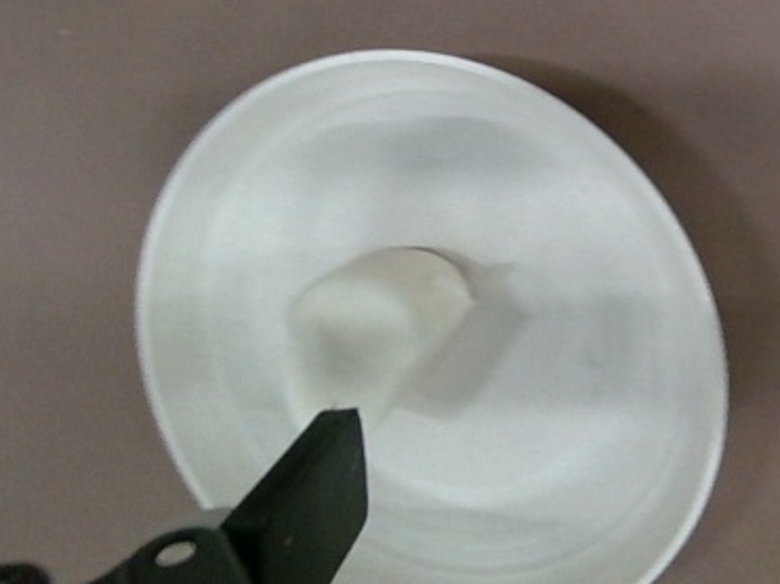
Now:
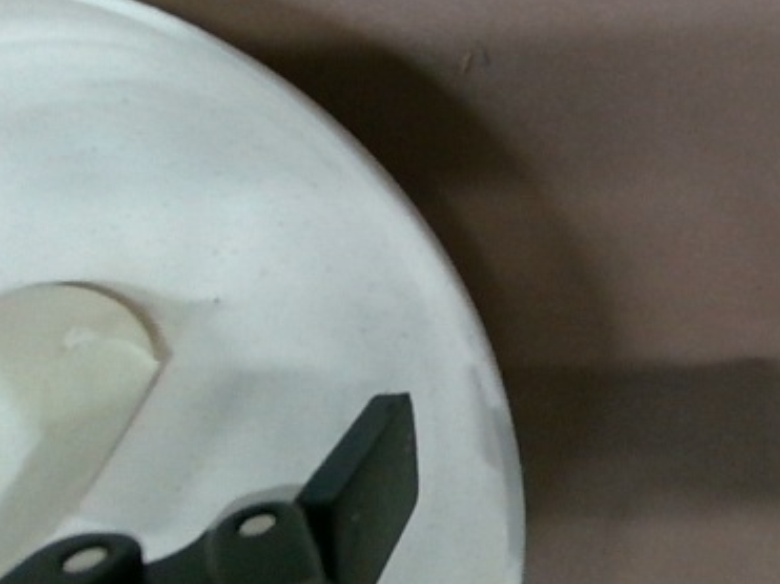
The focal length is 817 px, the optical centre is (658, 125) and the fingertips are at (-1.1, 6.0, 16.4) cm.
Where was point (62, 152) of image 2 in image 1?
[417, 161]
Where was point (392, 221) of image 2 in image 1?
[640, 216]
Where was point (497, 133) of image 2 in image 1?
[705, 158]
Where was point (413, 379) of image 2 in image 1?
[641, 321]
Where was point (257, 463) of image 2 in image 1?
[524, 375]
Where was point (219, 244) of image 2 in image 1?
[516, 227]
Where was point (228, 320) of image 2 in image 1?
[517, 277]
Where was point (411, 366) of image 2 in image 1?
[640, 312]
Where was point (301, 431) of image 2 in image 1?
[559, 354]
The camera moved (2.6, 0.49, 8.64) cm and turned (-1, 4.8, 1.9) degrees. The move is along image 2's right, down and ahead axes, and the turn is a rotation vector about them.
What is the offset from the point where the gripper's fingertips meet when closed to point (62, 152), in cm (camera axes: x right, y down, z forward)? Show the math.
Match in image 1: (417, 161)
Lens distortion: small
Corrected for the turn = (417, 161) rotated by (1, -4.8, -1.9) degrees = (342, 157)
Shift in x = 342 - 62 = 280 px
Pixels from centre = 342 - 658 = -316 px
Depth = (focal length * move right - pixels from centre * move ahead) / shift = (817 * 2.6 - (-316) * 8.64) / 280 = (2124.2 - (-2730.24)) / 280 = 4854.44 / 280 = 17.3 cm
Right of the camera ~ -12.8 cm
Down from the camera ~ 0.6 cm
Offset = (right, down, depth) - fingertips = (-12.8, 0.6, 17.3) - (-1.1, 6.0, 16.4) = (-11.7, -5.4, 0.9) cm
If I closed now, would that point be between the fingertips? no
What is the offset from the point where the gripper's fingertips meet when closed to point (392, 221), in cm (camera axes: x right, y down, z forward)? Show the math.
Match in image 1: (640, 216)
Lens distortion: small
Corrected for the turn = (640, 216) rotated by (1, -4.8, -1.9) degrees = (574, 204)
Shift in x = 574 - 392 = 182 px
Pixels from centre = 574 - 658 = -84 px
Depth = (focal length * move right - pixels from centre * move ahead) / shift = (817 * 2.6 - (-84) * 8.64) / 182 = (2124.2 - (-725.76)) / 182 = 2849.96 / 182 = 15.7 cm
Right of the camera = (x - centre x) * depth / focal length = (392 - 658) * 15.7 / 817 = -5.1 cm
Down from the camera = (y - centre y) * depth / focal length = (221 - 125) * 15.7 / 817 = 1.8 cm
Offset = (right, down, depth) - fingertips = (-5.1, 1.8, 15.7) - (-1.1, 6.0, 16.4) = (-4.0, -4.2, -0.7) cm
If I closed now, would that point be between the fingertips? no
